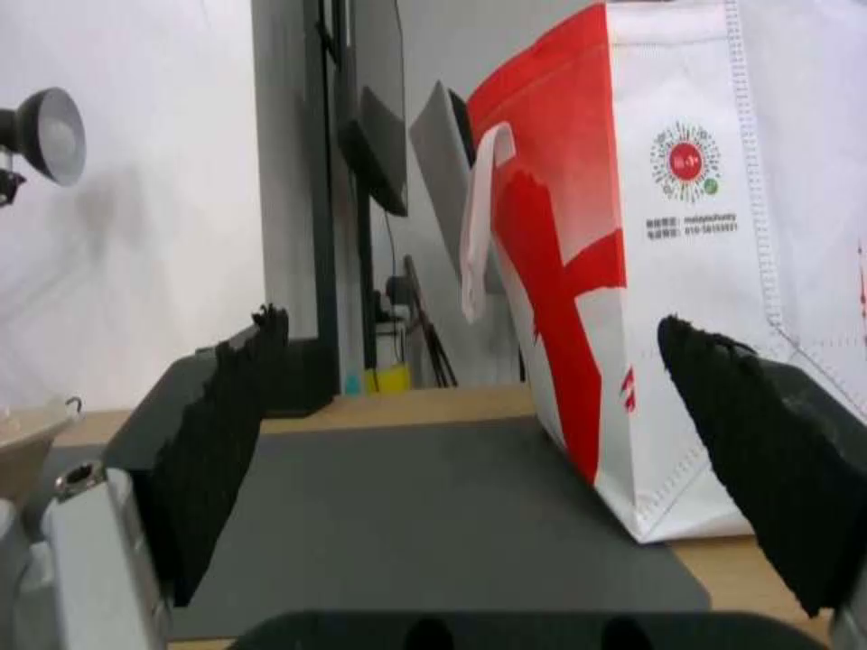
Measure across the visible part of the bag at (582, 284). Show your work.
Actual size ≈ 23.3 cm
Opposite edges: (464, 307), (773, 249)
Apparent size = √((773 - 464)² + (307 - 249)²) = 314 px
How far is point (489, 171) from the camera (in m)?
0.351
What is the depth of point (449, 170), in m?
1.759
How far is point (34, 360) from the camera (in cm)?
90.3
